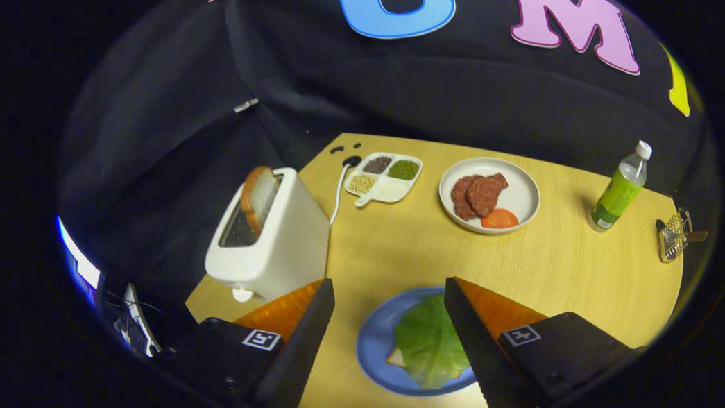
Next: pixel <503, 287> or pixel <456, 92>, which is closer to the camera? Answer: Pixel <503, 287> is closer to the camera.
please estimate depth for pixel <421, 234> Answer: I'd say 39.0 cm.
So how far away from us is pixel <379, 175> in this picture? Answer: About 51.0 cm.
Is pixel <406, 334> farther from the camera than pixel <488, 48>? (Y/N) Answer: N
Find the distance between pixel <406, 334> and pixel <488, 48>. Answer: Looks like 62.7 cm.
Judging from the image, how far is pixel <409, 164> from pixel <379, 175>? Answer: Estimated: 8.0 cm.
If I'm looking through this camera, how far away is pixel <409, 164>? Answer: 52.0 cm or so.
